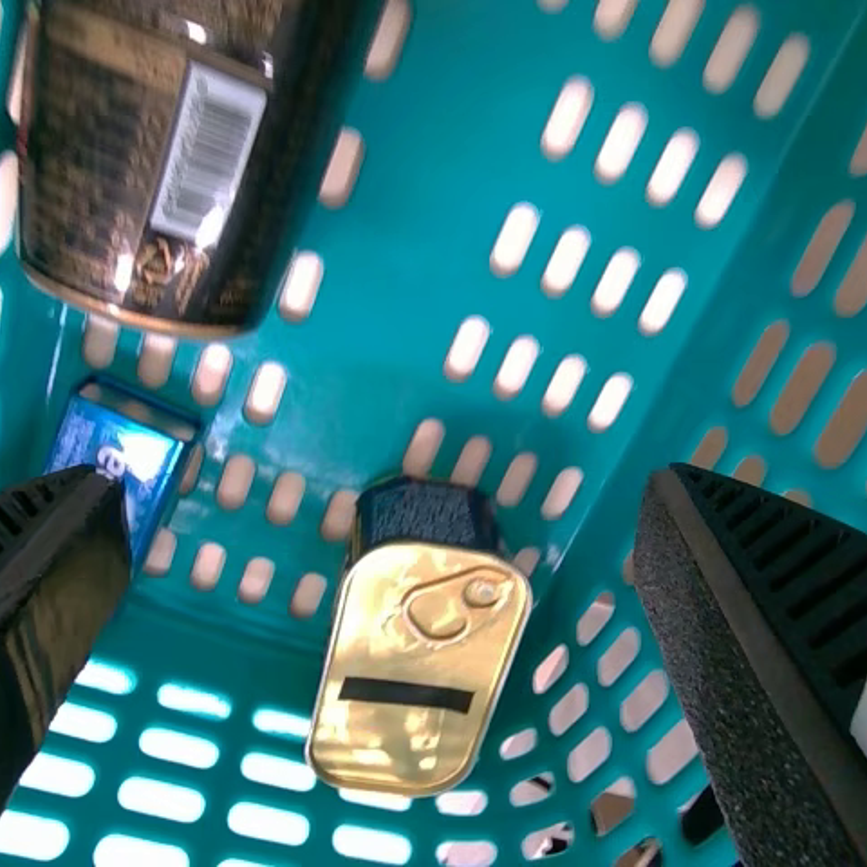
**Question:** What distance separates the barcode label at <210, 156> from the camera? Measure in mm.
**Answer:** 142

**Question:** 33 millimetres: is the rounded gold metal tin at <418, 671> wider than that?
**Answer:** yes

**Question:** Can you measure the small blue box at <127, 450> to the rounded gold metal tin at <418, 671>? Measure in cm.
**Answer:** 11.2

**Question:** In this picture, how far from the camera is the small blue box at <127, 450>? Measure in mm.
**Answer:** 214

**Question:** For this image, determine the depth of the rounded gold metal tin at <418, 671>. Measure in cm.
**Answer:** 21.8

